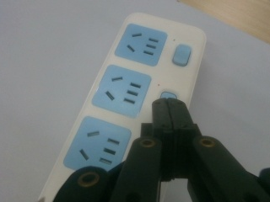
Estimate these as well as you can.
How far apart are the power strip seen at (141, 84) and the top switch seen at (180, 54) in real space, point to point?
3.9 cm
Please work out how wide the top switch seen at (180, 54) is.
1.2 cm
